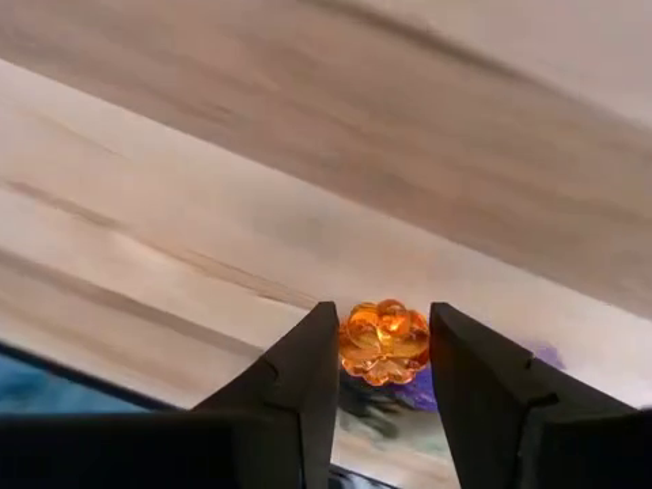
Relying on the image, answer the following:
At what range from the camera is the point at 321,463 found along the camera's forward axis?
0.077 m

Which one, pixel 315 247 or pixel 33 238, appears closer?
pixel 315 247

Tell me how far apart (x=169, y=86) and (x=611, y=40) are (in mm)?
87

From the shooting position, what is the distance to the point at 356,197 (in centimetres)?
10.6

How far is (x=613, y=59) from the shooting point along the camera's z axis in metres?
0.070

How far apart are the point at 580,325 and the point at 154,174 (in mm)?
122

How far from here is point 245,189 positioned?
0.378 ft

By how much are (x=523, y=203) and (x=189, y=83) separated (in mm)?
77

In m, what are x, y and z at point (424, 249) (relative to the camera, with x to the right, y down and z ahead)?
(0.025, 0.001, 0.112)

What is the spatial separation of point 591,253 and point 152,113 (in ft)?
0.352

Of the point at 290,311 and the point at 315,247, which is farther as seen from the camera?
the point at 290,311

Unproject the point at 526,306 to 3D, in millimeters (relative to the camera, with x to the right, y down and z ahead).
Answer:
(54, 17, 115)

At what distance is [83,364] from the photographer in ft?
0.781

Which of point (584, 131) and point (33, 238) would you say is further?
point (33, 238)

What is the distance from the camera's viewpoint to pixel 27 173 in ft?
0.450

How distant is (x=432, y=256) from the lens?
11.2 cm

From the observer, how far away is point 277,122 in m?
0.098
